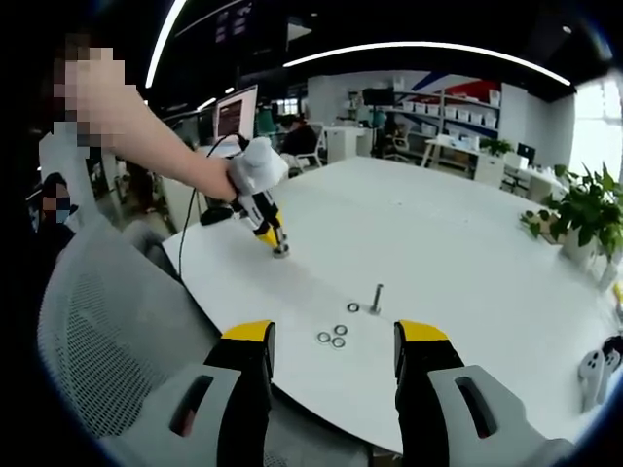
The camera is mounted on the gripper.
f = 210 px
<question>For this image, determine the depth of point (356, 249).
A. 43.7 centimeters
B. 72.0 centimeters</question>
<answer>A. 43.7 centimeters</answer>
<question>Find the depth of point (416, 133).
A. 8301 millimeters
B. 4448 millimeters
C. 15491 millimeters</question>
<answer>B. 4448 millimeters</answer>
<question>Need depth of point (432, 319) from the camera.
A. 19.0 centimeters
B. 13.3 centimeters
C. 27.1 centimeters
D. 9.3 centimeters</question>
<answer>C. 27.1 centimeters</answer>
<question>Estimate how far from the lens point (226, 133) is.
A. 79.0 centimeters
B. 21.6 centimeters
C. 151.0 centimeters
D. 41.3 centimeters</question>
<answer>A. 79.0 centimeters</answer>
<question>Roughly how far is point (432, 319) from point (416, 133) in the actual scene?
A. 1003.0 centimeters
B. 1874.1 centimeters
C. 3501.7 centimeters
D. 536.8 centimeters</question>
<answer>D. 536.8 centimeters</answer>
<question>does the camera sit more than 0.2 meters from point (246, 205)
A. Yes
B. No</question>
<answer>A. Yes</answer>
